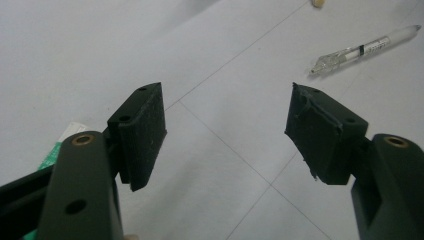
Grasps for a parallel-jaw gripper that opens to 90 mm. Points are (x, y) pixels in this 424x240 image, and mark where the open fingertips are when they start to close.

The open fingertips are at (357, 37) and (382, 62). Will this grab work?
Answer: Yes

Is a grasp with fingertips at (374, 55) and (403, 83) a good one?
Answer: No

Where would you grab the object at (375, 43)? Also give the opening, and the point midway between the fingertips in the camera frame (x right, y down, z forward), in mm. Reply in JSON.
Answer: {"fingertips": [[361, 36], [385, 59]], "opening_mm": 34, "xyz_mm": [160, -72, 214]}

